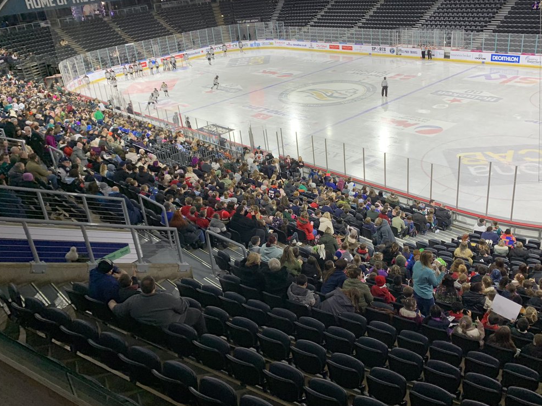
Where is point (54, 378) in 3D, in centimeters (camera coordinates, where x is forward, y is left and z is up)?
(434, 186, -151)

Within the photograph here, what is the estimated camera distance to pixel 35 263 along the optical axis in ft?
23.4

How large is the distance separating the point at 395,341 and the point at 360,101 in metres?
22.9

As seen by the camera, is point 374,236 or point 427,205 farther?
point 427,205

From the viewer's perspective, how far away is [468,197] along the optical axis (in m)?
16.2

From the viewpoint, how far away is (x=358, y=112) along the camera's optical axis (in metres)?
26.1

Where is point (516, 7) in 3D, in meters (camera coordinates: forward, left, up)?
(34.72, -17.54, 13.98)

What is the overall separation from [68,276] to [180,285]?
1.67m

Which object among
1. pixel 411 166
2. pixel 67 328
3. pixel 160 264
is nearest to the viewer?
pixel 67 328

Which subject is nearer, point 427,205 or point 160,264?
point 160,264

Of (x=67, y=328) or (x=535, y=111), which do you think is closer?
(x=67, y=328)

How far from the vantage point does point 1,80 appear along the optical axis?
27.8 metres

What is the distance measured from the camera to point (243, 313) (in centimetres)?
695

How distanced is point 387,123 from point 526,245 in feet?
41.8

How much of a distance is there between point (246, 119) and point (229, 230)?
1709 cm

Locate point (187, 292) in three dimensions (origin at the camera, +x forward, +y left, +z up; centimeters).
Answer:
(741, 124, -133)

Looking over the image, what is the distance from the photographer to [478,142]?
20377mm

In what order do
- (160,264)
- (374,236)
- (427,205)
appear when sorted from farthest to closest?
(427,205), (374,236), (160,264)

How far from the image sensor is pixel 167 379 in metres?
4.82

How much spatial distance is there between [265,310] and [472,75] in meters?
29.1

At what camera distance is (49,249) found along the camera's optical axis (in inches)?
319

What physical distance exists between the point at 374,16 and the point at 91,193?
39.6m

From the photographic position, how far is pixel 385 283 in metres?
8.04
